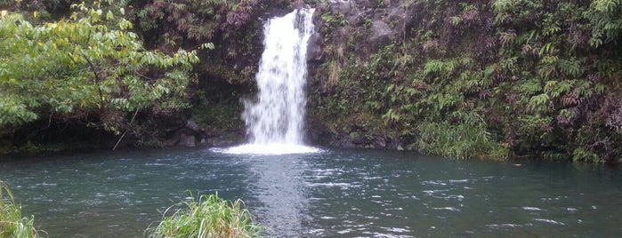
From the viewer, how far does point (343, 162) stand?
578 inches

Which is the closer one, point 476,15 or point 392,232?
point 392,232

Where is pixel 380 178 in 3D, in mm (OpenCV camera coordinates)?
(1638, 1396, 12031)

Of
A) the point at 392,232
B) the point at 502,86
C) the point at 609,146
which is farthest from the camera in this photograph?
the point at 502,86

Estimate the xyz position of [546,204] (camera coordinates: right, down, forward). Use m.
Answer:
(4.21, 1.53, 9.11)

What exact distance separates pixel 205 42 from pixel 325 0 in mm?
5158

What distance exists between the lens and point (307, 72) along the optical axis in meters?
19.6

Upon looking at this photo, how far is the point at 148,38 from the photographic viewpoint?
20875mm

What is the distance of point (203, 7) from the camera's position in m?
20.2

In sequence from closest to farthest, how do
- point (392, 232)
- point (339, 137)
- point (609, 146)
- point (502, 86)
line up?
point (392, 232), point (609, 146), point (502, 86), point (339, 137)

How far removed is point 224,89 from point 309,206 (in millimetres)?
12371

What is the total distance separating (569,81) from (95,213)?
12.4 m

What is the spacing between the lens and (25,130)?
1756 cm

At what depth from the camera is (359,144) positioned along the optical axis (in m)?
18.2

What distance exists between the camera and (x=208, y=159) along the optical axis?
15461mm

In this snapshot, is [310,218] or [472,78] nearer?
[310,218]

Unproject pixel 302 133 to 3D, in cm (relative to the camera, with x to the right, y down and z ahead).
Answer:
(-34, 56, 1938)

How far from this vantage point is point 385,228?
7766 mm

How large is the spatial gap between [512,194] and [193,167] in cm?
815

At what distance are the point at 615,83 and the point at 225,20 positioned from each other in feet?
44.0

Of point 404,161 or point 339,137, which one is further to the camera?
point 339,137

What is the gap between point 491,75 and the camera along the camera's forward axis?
52.1ft

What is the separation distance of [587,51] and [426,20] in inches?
220
